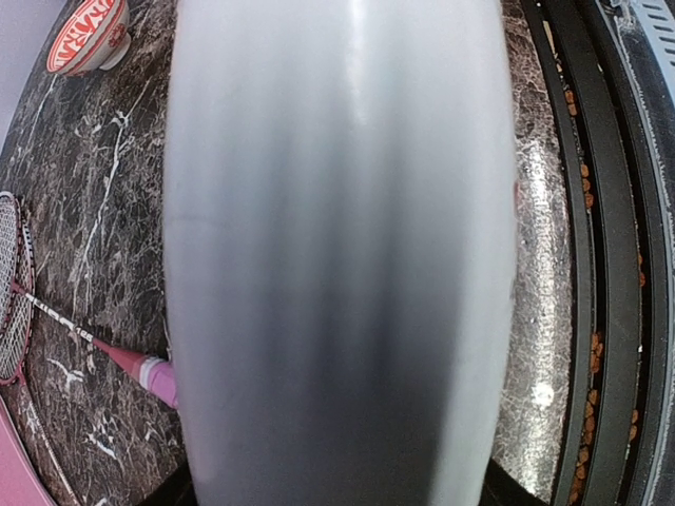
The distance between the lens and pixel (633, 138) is 14.6 cm.
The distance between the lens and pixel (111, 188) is 26.6 cm.
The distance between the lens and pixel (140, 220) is 24.6 cm.
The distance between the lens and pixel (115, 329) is 23.8 cm.
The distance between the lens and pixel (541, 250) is 15.7 cm.
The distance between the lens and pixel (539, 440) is 14.1 cm.
